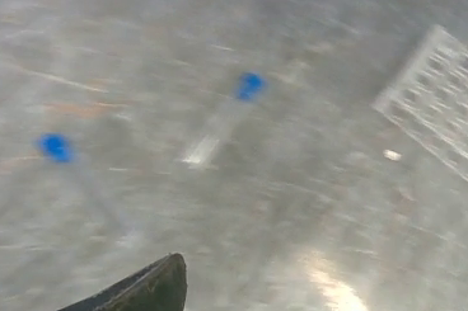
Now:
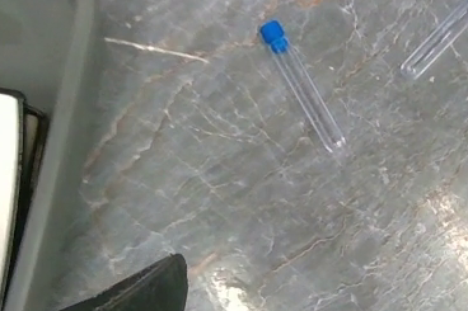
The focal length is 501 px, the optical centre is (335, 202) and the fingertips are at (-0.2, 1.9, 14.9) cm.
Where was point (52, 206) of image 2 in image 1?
out of view
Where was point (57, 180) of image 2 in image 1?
out of view
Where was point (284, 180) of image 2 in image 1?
[83, 280]
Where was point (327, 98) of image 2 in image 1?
[116, 197]
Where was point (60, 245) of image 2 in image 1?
out of view
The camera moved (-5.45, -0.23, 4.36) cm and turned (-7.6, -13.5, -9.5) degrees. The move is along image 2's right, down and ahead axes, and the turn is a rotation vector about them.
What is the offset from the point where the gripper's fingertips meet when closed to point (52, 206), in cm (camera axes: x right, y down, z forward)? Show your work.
Match in image 1: out of view, so can't triangulate
Depth ≈ 23.7 cm
Right of the camera = (x − centre x) × depth / focal length = (52 − 335) × 23.7 / 501 = -13.4 cm
Down from the camera = (y − centre y) × depth / focal length = (206 − 202) × 23.7 / 501 = 0.2 cm
Offset = (right, down, depth) − fingertips = (-13.4, 0.2, 23.7) − (-0.2, 1.9, 14.9) = (-13.2, -1.7, 8.8) cm
Between the fingers? no
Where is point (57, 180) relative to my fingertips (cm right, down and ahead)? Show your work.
Match in image 1: out of view, so can't triangulate
Depth ≈ 23.8 cm
Right of the camera = (x − centre x) × depth / focal length = (57 − 335) × 23.8 / 501 = -13.2 cm
Down from the camera = (y − centre y) × depth / focal length = (180 − 202) × 23.8 / 501 = -1.0 cm
Offset = (right, down, depth) − fingertips = (-13.2, -1.0, 23.8) − (-0.2, 1.9, 14.9) = (-13.0, -2.9, 8.9) cm
Between the fingers? no
